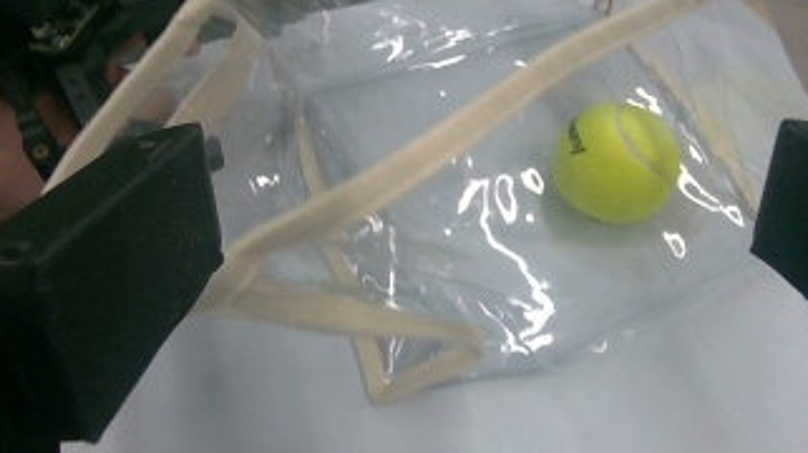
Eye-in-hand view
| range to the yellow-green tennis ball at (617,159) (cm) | 28 |
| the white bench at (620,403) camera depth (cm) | 27 |
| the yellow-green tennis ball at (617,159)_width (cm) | 7 |
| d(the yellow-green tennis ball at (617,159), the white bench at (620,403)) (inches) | 5 |
